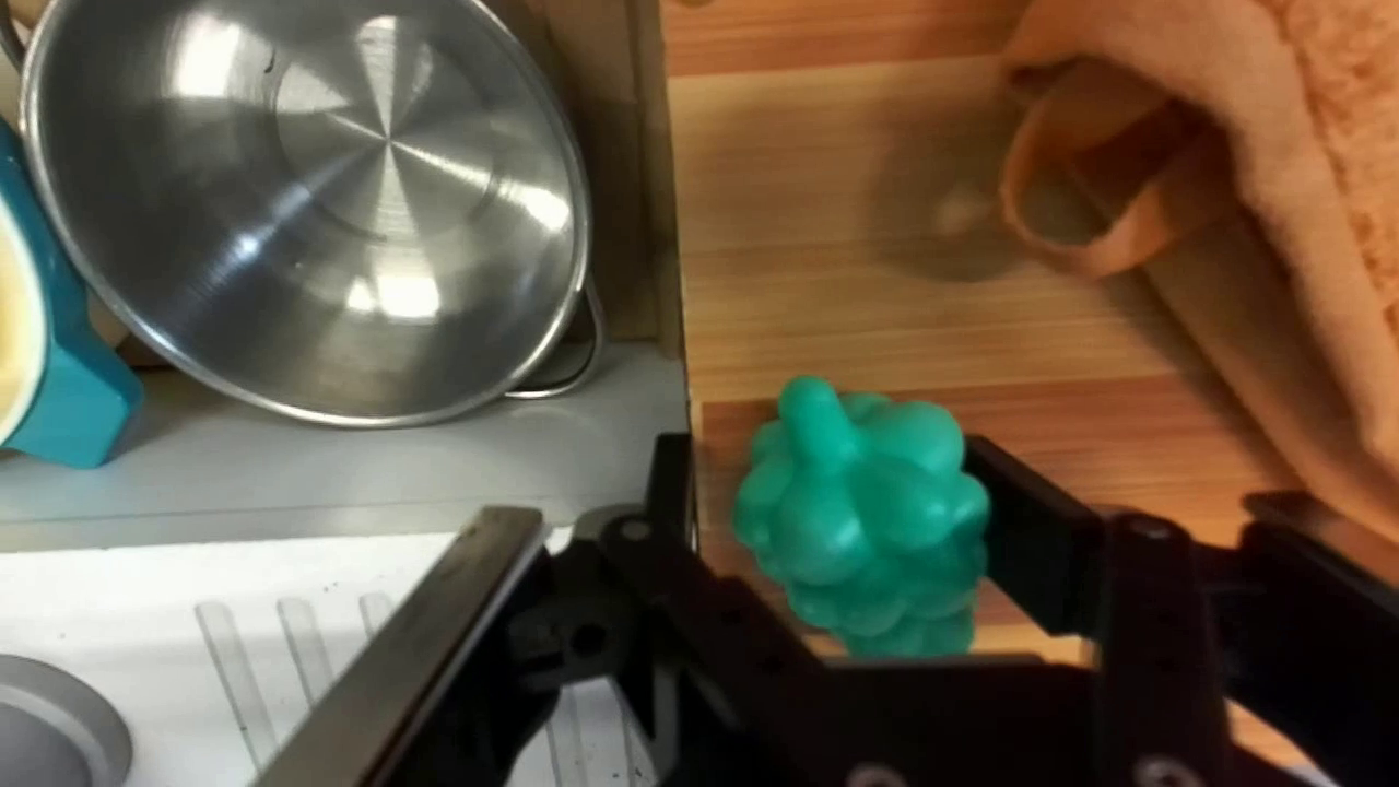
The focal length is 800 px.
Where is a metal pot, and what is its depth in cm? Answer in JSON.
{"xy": [317, 219], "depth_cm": 21.8}
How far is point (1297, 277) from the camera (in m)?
0.117
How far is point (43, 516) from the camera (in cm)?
18.8
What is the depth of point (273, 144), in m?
0.211
